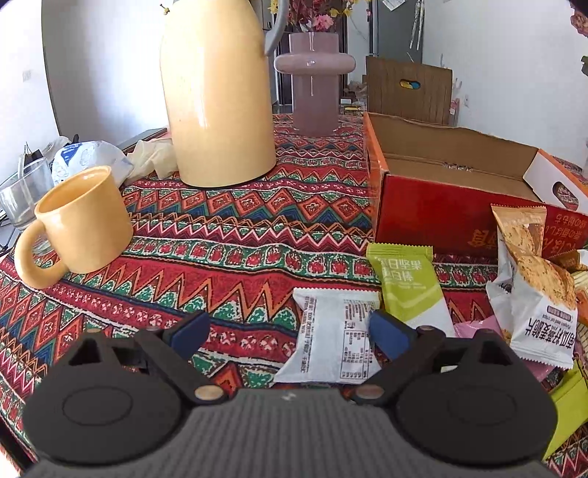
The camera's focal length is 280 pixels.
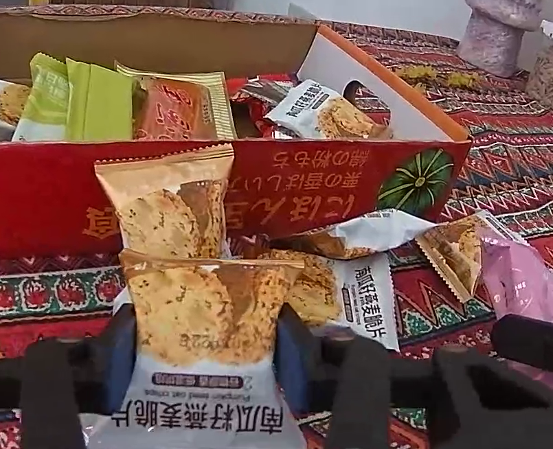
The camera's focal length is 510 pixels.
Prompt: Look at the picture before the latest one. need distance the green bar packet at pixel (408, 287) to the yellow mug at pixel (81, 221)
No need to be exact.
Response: about 0.27 m

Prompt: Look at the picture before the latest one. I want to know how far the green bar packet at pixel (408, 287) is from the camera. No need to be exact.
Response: about 0.17 m

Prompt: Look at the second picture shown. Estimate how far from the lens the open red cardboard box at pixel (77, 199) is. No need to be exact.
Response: about 0.23 m

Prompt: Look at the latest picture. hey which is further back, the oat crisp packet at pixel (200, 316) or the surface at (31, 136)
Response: the surface at (31, 136)

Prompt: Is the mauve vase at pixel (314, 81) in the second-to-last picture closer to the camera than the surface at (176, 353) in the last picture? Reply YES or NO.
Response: NO

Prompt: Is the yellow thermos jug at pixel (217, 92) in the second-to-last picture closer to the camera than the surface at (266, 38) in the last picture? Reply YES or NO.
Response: YES

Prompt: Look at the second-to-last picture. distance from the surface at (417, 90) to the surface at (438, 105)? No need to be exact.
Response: about 0.12 m

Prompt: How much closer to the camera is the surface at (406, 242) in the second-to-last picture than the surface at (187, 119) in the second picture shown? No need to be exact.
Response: 0.14 m

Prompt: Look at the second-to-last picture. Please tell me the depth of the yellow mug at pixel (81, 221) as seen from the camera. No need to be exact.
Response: about 0.19 m

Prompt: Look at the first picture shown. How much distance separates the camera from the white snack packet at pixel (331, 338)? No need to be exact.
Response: about 0.15 m

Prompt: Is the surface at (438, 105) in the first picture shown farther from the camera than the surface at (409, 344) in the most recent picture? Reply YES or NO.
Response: YES

